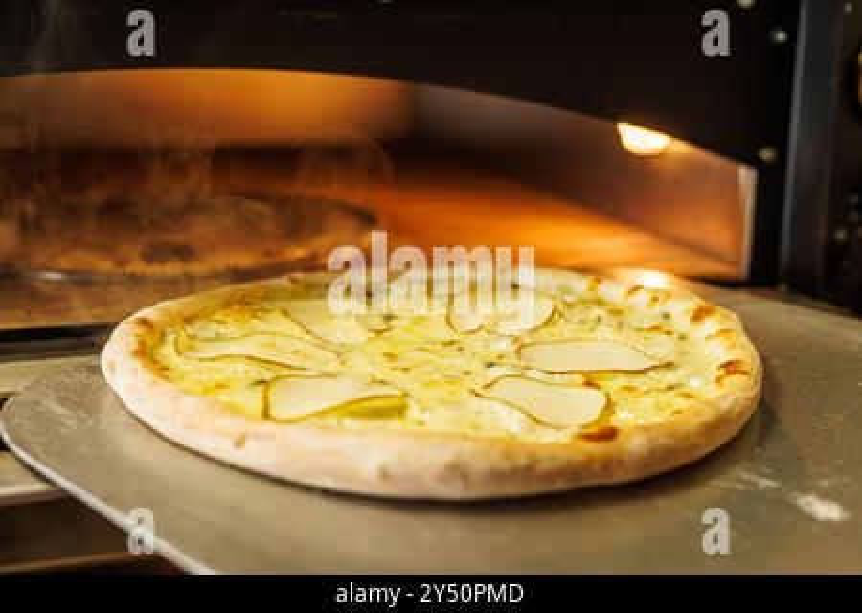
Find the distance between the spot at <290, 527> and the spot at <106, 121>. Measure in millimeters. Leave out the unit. 746
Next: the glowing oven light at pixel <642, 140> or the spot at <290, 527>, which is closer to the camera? spot at <290, 527>
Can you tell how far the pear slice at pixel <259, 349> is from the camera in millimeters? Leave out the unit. 930
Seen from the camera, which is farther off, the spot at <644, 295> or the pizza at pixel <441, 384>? spot at <644, 295>
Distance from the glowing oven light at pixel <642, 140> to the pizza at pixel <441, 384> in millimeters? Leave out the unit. 384
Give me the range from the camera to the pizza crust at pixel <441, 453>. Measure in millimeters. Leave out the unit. 787
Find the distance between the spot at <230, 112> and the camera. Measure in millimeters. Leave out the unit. 1508
